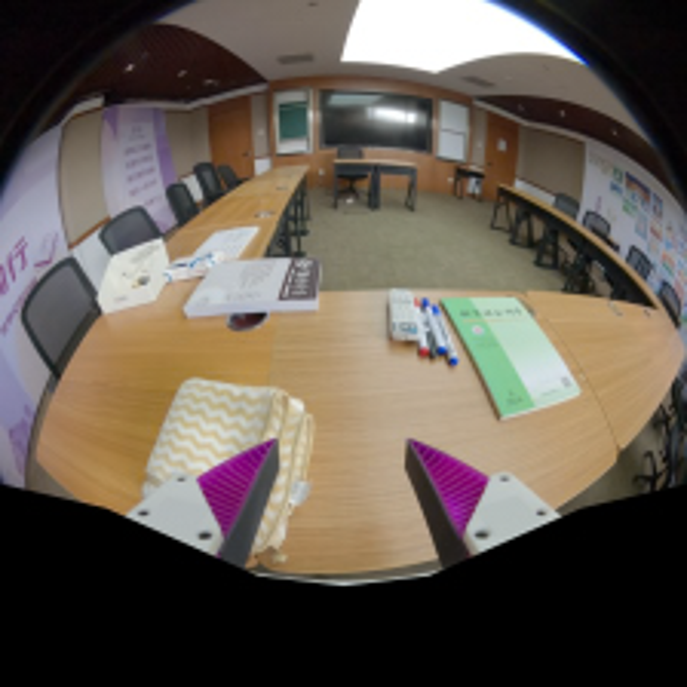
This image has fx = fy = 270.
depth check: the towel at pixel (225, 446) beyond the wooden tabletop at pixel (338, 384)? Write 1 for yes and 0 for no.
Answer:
0
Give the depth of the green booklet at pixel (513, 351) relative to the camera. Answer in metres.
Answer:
approximately 0.410 metres
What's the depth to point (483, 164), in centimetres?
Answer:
approximately 442.3 centimetres
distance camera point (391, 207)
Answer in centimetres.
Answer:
approximately 372.0 centimetres
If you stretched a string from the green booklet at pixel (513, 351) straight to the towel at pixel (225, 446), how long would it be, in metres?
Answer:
approximately 0.466 metres
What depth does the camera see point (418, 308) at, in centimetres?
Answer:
approximately 49.0 centimetres
